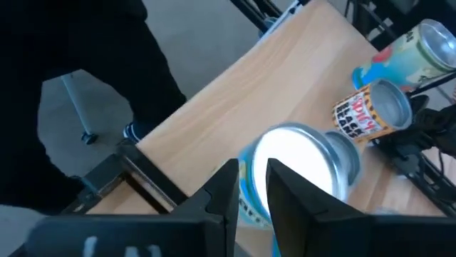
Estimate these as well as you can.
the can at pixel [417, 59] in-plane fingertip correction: right 19.4 centimeters; up 4.0 centimeters
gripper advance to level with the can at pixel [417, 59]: 17.0 centimeters
